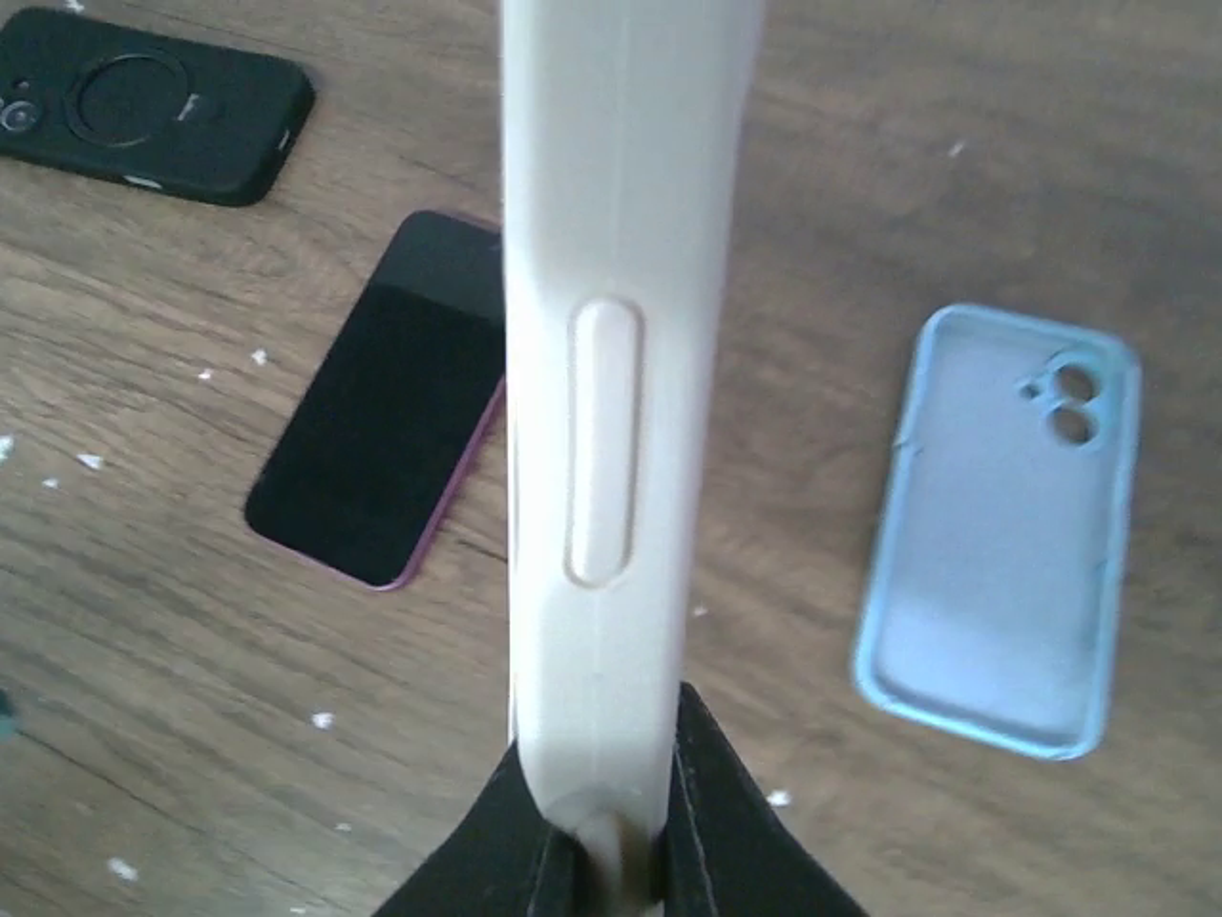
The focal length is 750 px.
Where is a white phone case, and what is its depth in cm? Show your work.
Position in the image: (986, 644)
Edge pixels: (884, 508), (1123, 552)
Size in pixels = √((1123 − 884)² + (552 − 508)²) = 243 px
Physical size ≈ 8.1 cm
Depth = focal length × physical size ÷ size in pixels = 750 × 8.1 ÷ 243 = 25.0 cm
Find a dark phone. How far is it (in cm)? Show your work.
Position in the image: (354, 488)
Edge pixels: (318, 561), (483, 229)
Size in pixels = √((483 − 318)² + (561 − 229)²) = 371 px
Physical size ≈ 14.4 cm
Depth = focal length × physical size ÷ size in pixels = 750 × 14.4 ÷ 371 = 29.1 cm
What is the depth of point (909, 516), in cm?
26.3
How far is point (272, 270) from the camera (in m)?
0.312
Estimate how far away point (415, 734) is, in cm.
25.3
